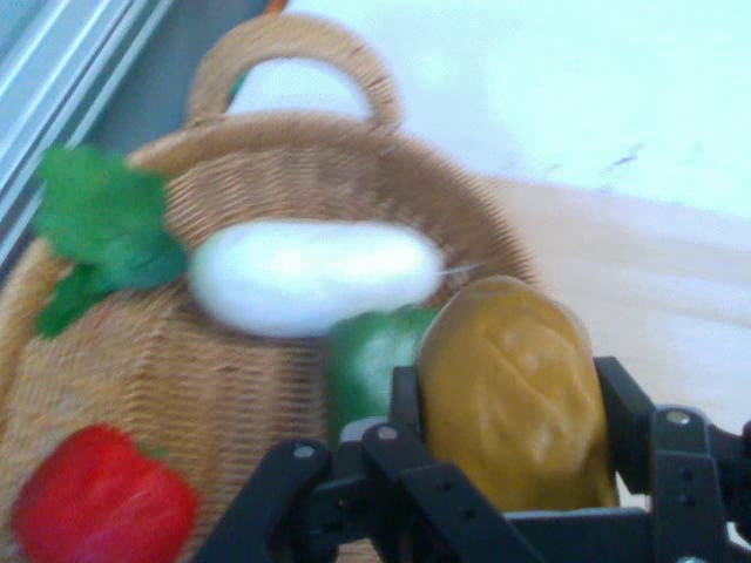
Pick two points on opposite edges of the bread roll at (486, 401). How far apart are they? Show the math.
True size ≈ 4.0 cm
Opposite edges: (424, 411), (599, 384)
Apparent size = sqrt((599 - 424)^2 + (411 - 384)^2) = 177 px
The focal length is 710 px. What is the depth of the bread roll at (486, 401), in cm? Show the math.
Depth = focal length * true size / apparent size = 710 * 4.0 / 177 = 16.0 cm
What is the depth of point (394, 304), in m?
0.35
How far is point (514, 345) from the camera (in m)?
0.16
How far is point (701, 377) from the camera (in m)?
0.40
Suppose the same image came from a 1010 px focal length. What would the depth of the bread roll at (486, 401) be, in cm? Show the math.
Depth = focal length * true size / apparent size = 1010 * 4.0 / 177 = 22.8 cm
